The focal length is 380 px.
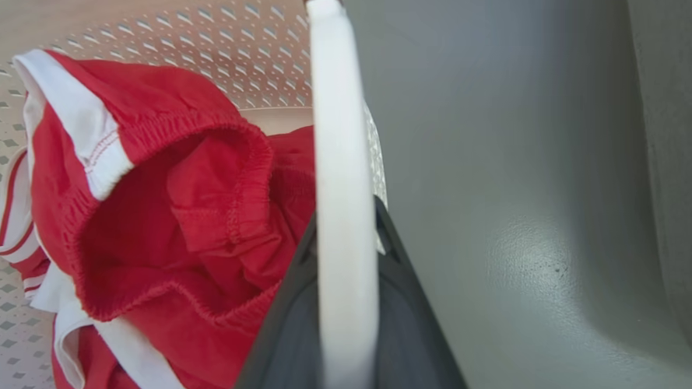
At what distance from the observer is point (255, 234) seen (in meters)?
0.151

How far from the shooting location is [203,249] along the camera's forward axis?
0.154 m

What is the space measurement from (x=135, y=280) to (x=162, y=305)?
0.64 inches

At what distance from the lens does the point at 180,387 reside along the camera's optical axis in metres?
0.182

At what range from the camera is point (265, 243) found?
0.160 meters

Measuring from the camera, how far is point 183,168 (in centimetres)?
14.7

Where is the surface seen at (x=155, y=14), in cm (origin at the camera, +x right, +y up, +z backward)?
(-8.6, 8.2, -16.4)

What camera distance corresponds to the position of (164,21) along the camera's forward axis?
168mm

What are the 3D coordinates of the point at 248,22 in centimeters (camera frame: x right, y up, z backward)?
(-4.2, 7.5, -16.1)

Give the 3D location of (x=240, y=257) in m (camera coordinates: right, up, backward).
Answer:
(-0.044, -0.026, -0.160)

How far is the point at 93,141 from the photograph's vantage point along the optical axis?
13.1 cm

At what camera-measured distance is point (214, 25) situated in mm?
167

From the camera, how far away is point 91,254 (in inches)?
5.98

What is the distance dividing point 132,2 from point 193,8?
2.7cm
